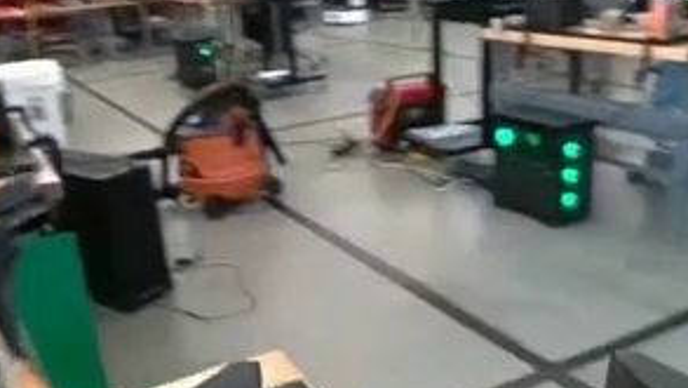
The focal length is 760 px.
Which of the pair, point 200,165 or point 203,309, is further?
point 200,165

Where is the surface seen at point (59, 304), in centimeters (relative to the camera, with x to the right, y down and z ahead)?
(-79.8, 31.2, 211.5)

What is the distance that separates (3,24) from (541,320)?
4.60m

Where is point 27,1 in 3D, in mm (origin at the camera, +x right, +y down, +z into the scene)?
(-2304, -1384, 5695)

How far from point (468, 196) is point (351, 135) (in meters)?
1.45

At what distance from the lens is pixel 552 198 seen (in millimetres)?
3958

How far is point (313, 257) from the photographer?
373.1cm

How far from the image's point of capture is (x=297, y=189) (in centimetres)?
479.1

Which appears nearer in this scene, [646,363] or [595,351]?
[646,363]

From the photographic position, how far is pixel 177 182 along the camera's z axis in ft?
14.84

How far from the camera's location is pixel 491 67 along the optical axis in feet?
15.12

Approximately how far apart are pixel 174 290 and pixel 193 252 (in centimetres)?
45.8

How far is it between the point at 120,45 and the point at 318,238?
298.7 centimetres

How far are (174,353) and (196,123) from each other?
208.6cm

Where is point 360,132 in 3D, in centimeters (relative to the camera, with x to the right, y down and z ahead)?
(12.3, -43.8, 574.6)

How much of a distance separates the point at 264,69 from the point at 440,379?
12.884ft

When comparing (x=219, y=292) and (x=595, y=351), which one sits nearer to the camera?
(x=595, y=351)

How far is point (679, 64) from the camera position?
3.48 m

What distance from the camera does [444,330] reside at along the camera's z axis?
2933 mm

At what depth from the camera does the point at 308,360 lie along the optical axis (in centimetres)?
276.3

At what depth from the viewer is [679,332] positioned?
274.1 cm

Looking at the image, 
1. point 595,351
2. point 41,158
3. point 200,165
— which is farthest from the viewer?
point 200,165

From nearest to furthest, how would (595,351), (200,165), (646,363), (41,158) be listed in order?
1. (646,363)
2. (41,158)
3. (595,351)
4. (200,165)
